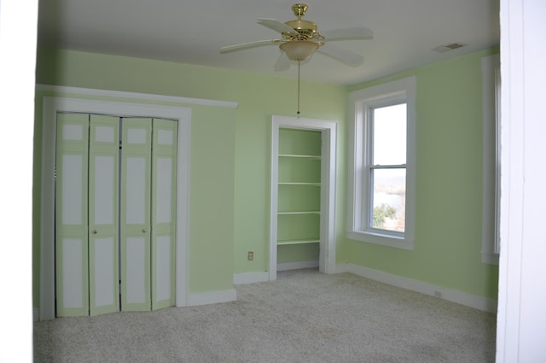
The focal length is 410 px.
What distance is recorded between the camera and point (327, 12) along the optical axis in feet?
11.4

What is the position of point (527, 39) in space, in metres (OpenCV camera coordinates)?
(0.45, -0.25, 0.74)

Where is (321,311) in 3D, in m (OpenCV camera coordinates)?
(0.49, 1.33, 4.24)

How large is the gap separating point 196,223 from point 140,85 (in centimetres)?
181

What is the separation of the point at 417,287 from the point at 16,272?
199 inches

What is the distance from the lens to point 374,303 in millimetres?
4516

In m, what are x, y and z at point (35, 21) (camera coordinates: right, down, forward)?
(-0.34, -0.23, 0.59)

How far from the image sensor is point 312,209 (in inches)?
255

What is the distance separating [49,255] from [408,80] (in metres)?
4.47

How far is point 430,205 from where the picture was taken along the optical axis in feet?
16.2

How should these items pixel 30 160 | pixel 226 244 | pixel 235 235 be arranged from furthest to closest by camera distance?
pixel 235 235
pixel 226 244
pixel 30 160

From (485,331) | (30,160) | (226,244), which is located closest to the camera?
(30,160)

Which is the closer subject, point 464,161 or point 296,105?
point 464,161

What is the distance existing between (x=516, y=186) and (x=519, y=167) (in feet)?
0.11

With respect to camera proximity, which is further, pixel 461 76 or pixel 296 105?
pixel 296 105

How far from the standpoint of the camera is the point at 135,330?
3.64m

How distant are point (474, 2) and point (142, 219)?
3505 mm

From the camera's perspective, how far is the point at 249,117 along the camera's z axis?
553cm

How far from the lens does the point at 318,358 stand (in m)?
3.08

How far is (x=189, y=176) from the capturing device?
437 cm

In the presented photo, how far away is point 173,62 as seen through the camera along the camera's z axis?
5.06m

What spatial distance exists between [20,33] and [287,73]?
17.0 ft

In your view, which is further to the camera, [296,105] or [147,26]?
[296,105]
